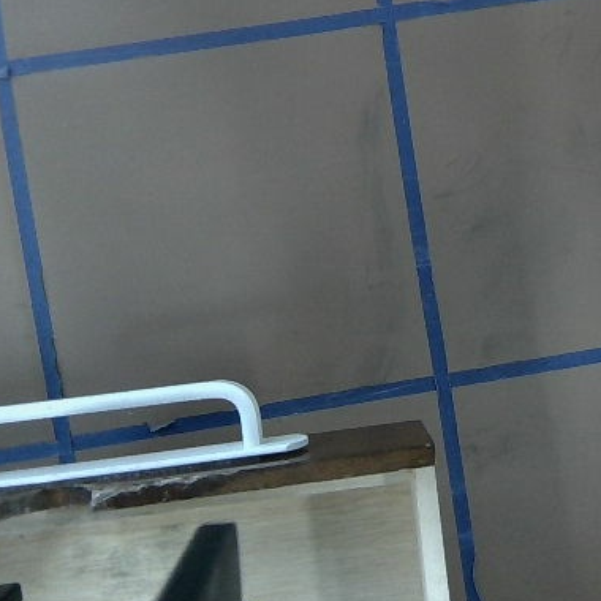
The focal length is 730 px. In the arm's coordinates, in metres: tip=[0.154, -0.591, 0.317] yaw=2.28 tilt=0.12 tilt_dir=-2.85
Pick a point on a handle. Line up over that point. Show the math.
Handle: at (234, 393)
Where the gripper would land: (399, 363)
Offset right in the image ≈ -0.079 m
Offset up in the image ≈ 0.006 m, ignoring height (the point only appears below the landing spot because of the viewpoint)
Image right, in the arm's axes = (cos(yaw), sin(yaw)) = (cos(2.28), sin(2.28)) = (-0.651, 0.759)
Image up, in the arm's axes = (-sin(yaw), cos(yaw)) = (-0.759, -0.651)
Move = offset right × image right + offset up × image up = -0.079 × (-0.651, 0.759) + 0.006 × (-0.759, -0.651) = (0.047, -0.064) m
New position = tip + move = (0.154, -0.591) + (0.047, -0.064) = (0.201, -0.655) m
Length of the move = √(0.047² + (-0.064)²) = 0.079 m
Lined up to begin with (within 0.02 m)? 0.079 ≥ 0.02, so no
